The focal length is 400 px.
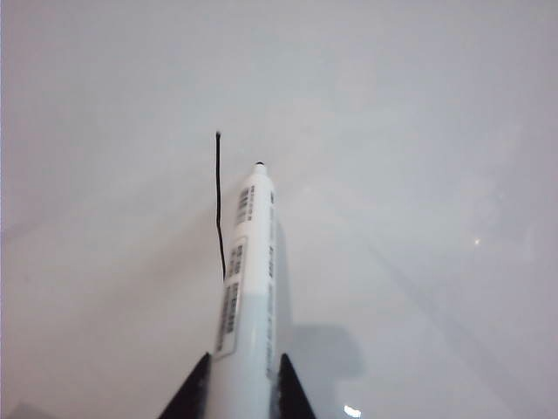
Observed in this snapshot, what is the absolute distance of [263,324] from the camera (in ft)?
0.334

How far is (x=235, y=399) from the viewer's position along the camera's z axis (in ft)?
0.266

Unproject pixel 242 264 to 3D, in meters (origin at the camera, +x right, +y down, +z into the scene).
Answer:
(-0.013, 0.017, 0.121)

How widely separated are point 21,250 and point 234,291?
34.8 cm

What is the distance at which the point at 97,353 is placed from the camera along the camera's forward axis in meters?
0.382

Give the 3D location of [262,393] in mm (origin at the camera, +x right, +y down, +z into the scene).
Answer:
(-4, 39, 83)

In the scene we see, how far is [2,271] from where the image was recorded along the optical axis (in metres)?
0.384

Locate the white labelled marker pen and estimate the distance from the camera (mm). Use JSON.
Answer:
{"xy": [248, 280], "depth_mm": 115}

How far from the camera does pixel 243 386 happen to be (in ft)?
0.275

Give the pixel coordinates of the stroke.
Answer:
(218, 205)

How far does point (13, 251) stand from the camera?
0.373m

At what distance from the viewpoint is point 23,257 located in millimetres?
372

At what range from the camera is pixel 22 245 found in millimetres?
369
